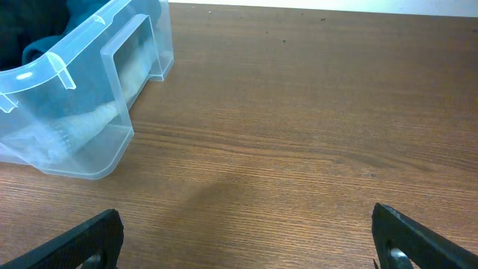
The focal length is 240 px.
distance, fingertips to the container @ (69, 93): 7 inches.
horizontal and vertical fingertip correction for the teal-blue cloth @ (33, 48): Left: 7 inches, up: 2 inches.
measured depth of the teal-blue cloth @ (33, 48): 8 inches.
